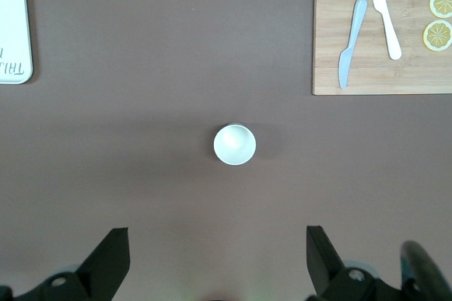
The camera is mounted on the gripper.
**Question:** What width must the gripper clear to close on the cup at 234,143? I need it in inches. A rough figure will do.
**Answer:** Just about 3 inches.

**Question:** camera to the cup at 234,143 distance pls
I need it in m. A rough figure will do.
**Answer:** Approximately 0.60 meters.

